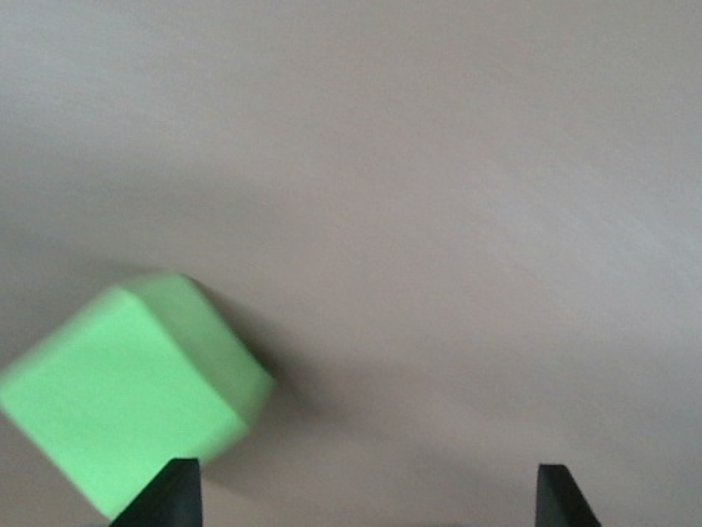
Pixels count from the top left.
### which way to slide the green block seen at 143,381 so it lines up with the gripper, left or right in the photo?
right

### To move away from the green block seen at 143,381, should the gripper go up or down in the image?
down

